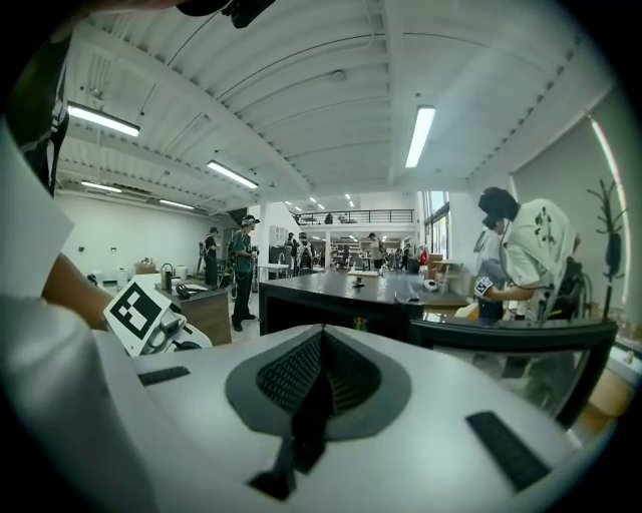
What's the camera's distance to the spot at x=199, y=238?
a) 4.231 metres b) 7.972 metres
a)

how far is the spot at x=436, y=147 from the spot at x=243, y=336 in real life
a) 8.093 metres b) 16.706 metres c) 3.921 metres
c)

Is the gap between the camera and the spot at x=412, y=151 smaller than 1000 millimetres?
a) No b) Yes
a)

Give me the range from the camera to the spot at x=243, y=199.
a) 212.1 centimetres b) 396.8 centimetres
b)

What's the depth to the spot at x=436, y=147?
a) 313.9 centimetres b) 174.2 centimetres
b)

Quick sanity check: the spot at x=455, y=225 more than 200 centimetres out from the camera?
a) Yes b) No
a)

